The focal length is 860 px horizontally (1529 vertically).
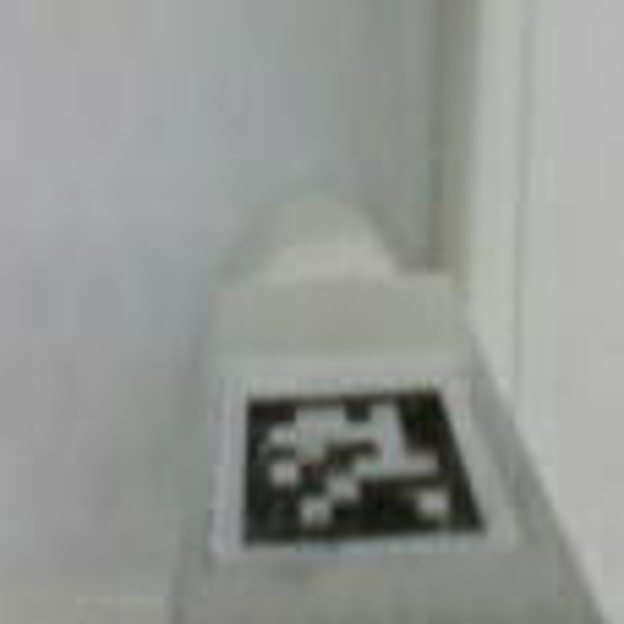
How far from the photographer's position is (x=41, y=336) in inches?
5.51

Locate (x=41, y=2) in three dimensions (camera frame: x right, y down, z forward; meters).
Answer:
(-0.042, -0.027, 0.133)

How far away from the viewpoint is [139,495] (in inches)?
5.67

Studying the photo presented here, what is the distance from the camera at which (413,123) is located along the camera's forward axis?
0.451ft

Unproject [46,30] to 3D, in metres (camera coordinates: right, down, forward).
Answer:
(-0.041, -0.025, 0.134)

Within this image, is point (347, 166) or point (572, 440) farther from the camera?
point (347, 166)

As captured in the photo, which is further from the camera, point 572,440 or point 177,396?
point 177,396

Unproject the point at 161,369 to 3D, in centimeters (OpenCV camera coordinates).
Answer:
(-2.5, 0.5, 14.1)

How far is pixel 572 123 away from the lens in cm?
11.2

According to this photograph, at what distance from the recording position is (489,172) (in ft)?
0.371

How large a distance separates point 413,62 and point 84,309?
5.7 cm

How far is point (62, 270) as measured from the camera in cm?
13.9

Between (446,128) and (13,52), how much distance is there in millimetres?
67

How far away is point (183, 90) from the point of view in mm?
136

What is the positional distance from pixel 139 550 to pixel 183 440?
0.042ft

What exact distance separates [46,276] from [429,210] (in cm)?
6.2

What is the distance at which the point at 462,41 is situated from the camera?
12.0 centimetres

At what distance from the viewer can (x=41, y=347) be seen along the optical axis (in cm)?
14.0

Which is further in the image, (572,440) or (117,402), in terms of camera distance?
(117,402)

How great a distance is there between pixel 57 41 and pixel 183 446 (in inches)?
1.65
